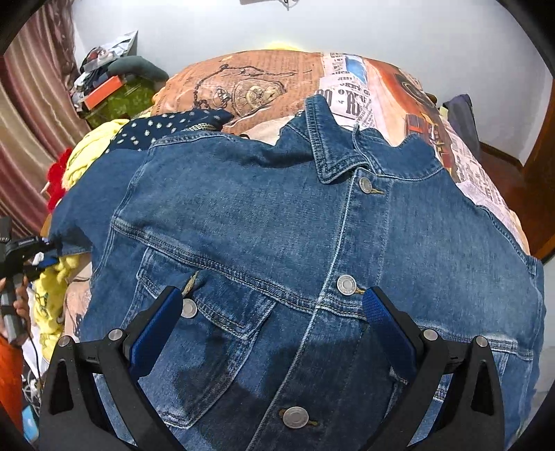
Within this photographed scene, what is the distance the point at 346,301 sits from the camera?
0.14 metres

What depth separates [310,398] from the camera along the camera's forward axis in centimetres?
10.3

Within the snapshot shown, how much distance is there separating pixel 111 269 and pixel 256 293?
0.16m

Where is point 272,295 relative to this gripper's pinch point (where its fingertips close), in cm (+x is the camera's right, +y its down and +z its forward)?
(0.0, 1.1, 2.0)

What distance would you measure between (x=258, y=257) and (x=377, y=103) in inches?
15.39

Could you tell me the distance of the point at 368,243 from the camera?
0.536ft

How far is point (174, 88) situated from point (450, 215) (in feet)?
1.97

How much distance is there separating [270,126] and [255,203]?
0.746 feet

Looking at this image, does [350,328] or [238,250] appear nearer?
[350,328]

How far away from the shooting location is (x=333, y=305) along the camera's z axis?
0.14 meters

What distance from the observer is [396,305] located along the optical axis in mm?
132

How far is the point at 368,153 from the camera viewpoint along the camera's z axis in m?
0.21

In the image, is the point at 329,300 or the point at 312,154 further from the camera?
the point at 312,154

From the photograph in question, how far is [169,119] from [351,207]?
1.025 feet

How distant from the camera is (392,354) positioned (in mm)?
71

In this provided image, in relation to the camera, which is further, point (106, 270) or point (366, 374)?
point (106, 270)

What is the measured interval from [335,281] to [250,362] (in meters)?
0.08

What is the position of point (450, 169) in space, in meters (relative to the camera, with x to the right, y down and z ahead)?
(0.301, -0.100, 0.254)

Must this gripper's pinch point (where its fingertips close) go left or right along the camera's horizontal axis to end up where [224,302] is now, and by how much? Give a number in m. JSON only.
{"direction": "left", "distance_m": 0.035}

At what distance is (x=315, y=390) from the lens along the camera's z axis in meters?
0.11

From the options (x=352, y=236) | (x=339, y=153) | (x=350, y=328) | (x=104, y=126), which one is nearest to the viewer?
(x=350, y=328)

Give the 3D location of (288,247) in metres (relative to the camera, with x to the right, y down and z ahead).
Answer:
(0.014, 0.014, 0.168)

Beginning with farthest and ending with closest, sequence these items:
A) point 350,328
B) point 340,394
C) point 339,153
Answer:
point 339,153 > point 350,328 > point 340,394

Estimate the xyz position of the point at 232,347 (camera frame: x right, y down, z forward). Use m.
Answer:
(-0.026, 0.082, 0.131)

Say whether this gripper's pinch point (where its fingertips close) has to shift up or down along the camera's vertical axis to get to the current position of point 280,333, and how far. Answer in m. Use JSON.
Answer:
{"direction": "down", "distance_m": 0.034}

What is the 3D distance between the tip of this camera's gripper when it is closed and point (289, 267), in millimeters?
34

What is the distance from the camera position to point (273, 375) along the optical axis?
11.6cm
